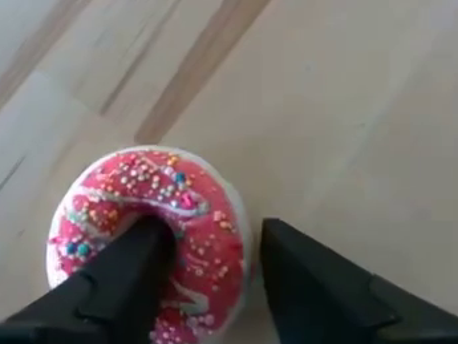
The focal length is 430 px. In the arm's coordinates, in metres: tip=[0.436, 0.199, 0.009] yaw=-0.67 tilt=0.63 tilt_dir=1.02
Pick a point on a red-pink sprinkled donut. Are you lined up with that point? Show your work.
Red-pink sprinkled donut: pixel (206, 242)
Going straight down, the gripper lands at: (219, 240)
Gap right in the picture: about -0.002 m
Gap up in the picture: about -0.002 m
Picture right, in the arm's axes = (cos(yaw), sin(yaw)) = (cos(-0.67), sin(-0.67)) = (0.784, -0.621)
Picture up, in the arm's axes = (-sin(yaw), cos(yaw)) = (0.621, 0.784)
Move = gap right * picture right + gap up * picture up = -0.002 * (0.784, -0.621) + (-0.002) * (0.621, 0.784) = (-0.003, 0.000) m
Goal = tip + move = (0.436, 0.199) + (-0.003, 0.000) = (0.433, 0.199) m
Distance to move = sqrt((-0.003)^2 + 0.000^2) = 0.003 m
Lined up (within 0.02 m)? 0.003 < 0.02, so yes
